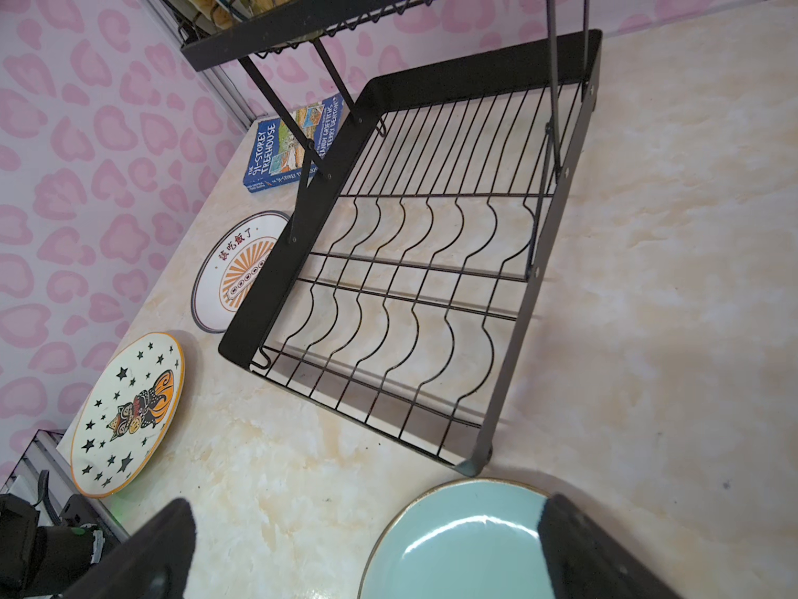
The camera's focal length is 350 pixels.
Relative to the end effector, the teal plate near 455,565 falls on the right.
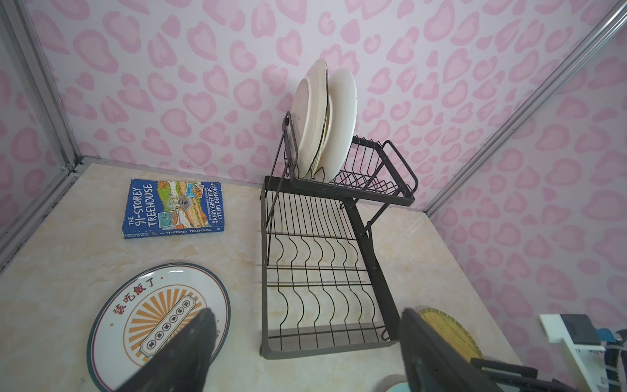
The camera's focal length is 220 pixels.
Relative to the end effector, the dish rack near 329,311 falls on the right.
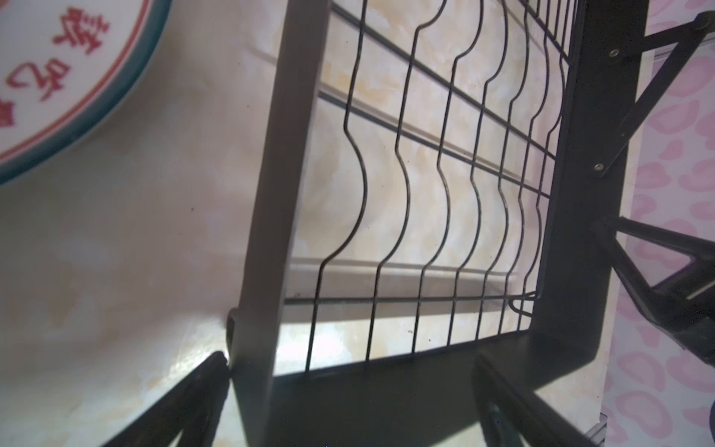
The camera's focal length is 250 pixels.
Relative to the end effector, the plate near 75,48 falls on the left.
